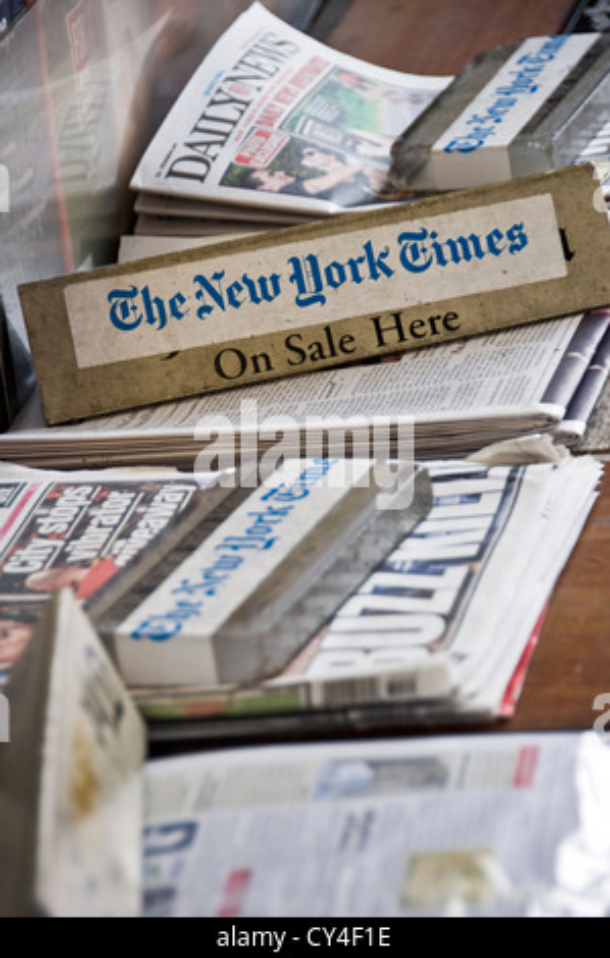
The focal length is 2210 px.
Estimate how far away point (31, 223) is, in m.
1.861
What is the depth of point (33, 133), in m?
1.866
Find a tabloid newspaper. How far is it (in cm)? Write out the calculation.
Pixel: (421, 616)
Endpoints: (156, 734), (600, 473)
Apparent size = √((600 - 156)² + (734 - 473)²) = 515 px
Physical size ≈ 32.0 cm
Distance from the camera = focal length × physical size / apparent size = 2210 × 32.0 / 515 = 137.3 cm
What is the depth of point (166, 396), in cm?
178.8
